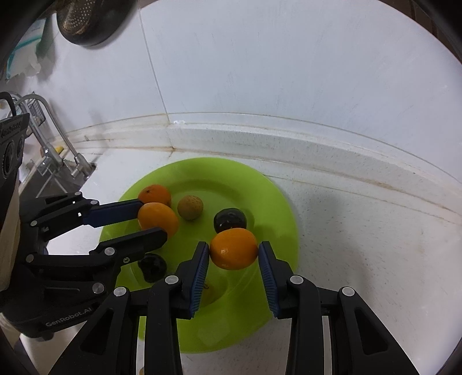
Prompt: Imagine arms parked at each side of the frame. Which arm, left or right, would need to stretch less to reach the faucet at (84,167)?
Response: left

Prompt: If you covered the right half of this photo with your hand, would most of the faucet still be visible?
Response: yes

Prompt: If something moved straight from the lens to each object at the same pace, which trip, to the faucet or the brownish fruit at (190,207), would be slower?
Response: the faucet

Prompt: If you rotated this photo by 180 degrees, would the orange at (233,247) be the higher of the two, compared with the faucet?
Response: yes

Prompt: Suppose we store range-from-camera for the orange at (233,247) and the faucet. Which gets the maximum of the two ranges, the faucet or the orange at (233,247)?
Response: the faucet

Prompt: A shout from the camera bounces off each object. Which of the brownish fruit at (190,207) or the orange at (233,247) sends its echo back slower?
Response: the brownish fruit

